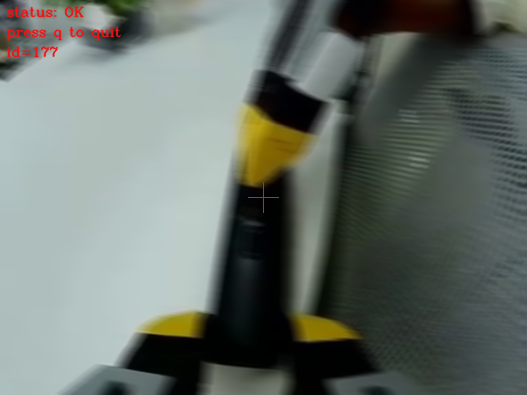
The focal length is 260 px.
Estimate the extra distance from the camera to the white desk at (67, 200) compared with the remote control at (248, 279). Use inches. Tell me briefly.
Around 1.9 inches, I think.
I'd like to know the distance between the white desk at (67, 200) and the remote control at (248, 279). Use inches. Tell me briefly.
Best guess: 6.7 inches.
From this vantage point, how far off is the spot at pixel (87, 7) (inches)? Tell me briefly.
16.1 inches from the camera.
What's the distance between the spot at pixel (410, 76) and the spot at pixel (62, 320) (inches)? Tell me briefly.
~11.6 inches
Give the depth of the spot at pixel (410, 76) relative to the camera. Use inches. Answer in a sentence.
The camera is 6.1 inches from the spot at pixel (410, 76).
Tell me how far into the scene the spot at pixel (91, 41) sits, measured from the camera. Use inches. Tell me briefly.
Estimated at 14.1 inches.
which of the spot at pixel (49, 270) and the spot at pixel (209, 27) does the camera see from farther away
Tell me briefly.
The spot at pixel (209, 27).
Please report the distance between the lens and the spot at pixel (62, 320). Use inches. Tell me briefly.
Roughly 4.4 inches.
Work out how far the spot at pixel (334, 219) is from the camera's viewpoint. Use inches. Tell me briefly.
Approximately 6.7 inches.
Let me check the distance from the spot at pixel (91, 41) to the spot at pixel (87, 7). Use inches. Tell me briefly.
Best guess: 8.3 inches.
